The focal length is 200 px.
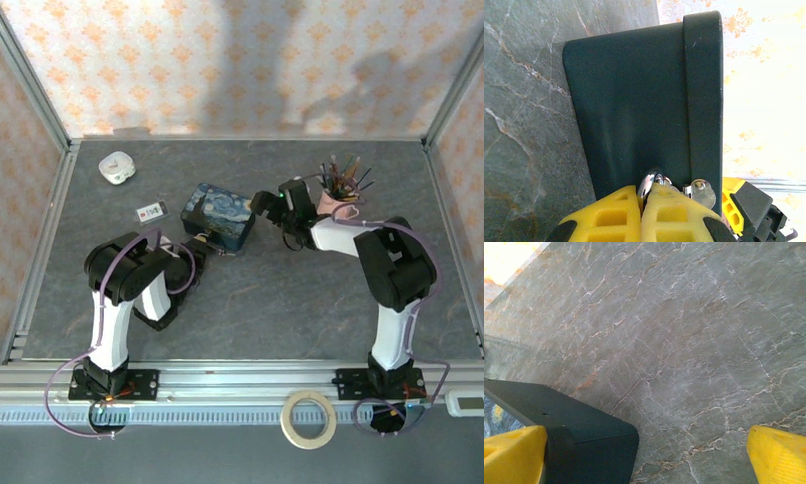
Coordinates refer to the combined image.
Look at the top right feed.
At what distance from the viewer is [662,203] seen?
0.236ft

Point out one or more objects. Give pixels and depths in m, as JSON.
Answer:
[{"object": "tin", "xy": [635, 101], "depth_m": 0.093}, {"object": "key", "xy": [649, 181], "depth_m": 0.088}]

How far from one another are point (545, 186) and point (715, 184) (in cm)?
7.9

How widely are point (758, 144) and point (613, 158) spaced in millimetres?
689

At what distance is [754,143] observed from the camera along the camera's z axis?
66.8cm

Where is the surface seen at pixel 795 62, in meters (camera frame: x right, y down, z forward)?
(0.349, -0.136, 0.461)

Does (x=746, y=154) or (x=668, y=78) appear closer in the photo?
(x=668, y=78)

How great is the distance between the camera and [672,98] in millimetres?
89

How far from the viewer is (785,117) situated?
0.573 meters

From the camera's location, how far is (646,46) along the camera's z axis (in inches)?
3.31

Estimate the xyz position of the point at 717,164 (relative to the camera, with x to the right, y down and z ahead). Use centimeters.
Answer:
(3.5, 2.1, 9.4)

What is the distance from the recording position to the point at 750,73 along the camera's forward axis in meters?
0.496

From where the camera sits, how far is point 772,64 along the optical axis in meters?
0.472

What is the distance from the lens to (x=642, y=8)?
0.266 m

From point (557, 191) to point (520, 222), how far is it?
2.0cm

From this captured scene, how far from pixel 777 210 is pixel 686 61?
23.2cm

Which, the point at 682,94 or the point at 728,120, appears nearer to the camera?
the point at 682,94

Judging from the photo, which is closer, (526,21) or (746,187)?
(526,21)
